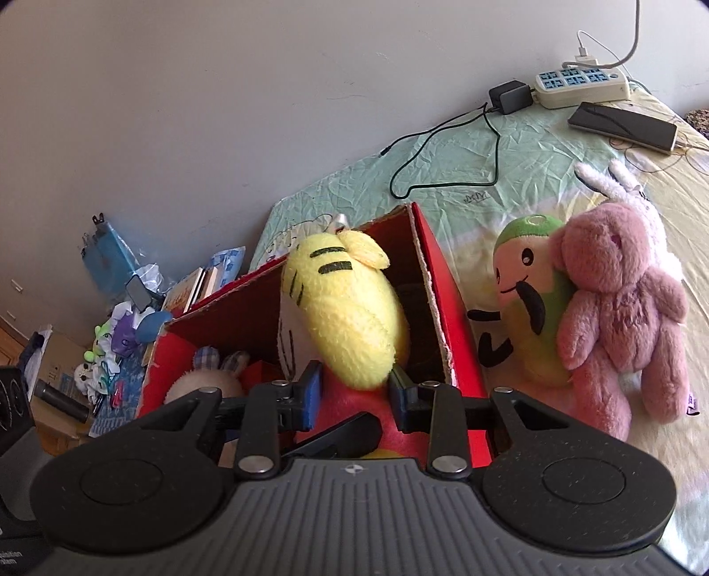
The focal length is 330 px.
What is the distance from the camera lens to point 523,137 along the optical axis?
39.8cm

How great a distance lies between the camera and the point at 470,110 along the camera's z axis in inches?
20.24

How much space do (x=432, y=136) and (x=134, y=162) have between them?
0.647 metres

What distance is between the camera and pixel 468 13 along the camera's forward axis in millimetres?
378

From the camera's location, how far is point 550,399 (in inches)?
8.04

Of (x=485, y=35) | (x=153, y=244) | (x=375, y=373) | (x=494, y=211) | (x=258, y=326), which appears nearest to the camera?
(x=375, y=373)

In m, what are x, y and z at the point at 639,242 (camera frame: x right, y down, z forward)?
(0.161, -0.025, 0.135)

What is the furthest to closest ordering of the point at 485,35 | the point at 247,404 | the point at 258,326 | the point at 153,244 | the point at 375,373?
the point at 153,244 → the point at 485,35 → the point at 258,326 → the point at 375,373 → the point at 247,404

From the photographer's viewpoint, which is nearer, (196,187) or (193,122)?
(193,122)

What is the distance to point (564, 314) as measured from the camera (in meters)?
0.173

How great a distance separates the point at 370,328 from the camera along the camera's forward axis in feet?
0.402

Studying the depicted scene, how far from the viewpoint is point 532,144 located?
14.93 inches

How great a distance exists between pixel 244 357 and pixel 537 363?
0.282 metres

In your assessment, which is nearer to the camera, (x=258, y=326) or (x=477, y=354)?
(x=477, y=354)

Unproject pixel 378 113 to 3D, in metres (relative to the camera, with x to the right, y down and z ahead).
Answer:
(0.040, -0.312, 0.536)

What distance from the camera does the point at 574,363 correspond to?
16.1cm

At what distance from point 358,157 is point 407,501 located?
627 mm

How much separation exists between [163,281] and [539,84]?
0.970 metres

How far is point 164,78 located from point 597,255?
27.73 inches

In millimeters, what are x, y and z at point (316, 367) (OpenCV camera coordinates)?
(-15, 31, 126)

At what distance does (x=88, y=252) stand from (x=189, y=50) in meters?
0.689

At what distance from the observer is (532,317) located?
178 millimetres
